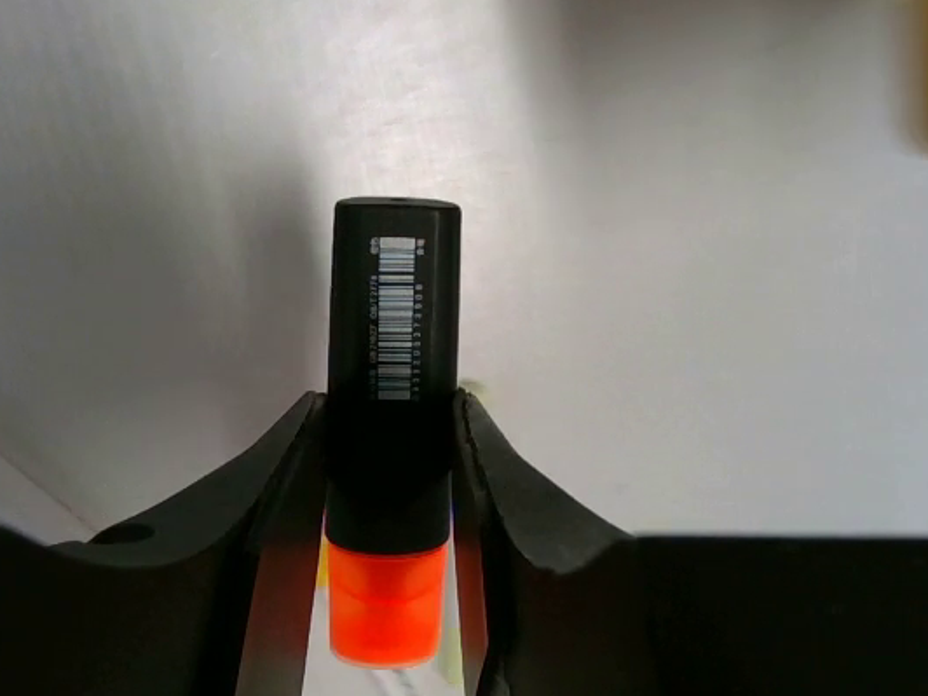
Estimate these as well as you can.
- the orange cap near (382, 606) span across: 2.4 centimetres
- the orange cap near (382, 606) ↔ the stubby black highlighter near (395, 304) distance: 6.1 centimetres
